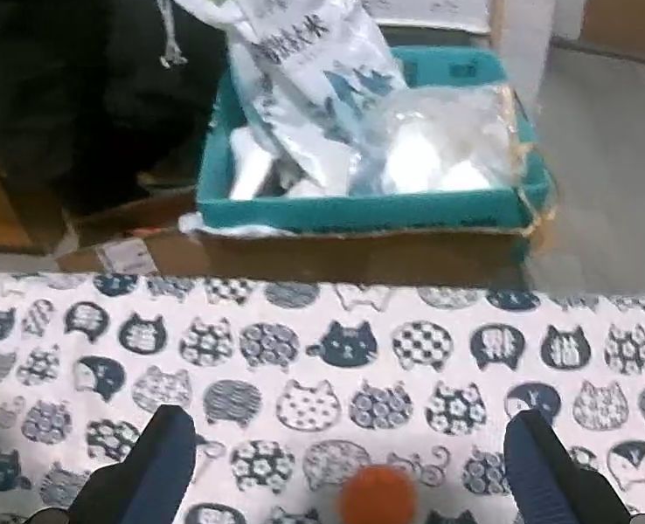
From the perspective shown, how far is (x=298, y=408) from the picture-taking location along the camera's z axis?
351 millimetres

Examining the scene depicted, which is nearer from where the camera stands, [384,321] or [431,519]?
[431,519]

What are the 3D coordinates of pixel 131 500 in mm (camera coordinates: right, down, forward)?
(-33, 40, 81)

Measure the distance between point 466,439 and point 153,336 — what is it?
0.233 metres

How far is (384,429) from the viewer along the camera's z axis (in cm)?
33.9

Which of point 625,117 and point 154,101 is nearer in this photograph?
point 154,101

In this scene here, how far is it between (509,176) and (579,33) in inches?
48.76

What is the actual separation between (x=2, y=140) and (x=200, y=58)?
0.265 meters

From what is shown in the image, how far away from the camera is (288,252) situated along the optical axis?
552 mm

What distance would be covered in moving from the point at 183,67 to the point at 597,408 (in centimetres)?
54.3

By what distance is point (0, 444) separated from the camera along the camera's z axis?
321 millimetres

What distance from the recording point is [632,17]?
130.0cm

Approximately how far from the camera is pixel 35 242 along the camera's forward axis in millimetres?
924

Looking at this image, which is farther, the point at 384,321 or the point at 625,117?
the point at 625,117

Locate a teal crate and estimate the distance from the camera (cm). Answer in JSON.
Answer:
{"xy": [371, 219], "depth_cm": 51.6}

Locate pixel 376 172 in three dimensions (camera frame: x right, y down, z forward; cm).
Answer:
(5.3, -9.0, 53.7)

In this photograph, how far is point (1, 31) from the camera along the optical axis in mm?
470

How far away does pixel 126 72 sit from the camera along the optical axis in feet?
2.022
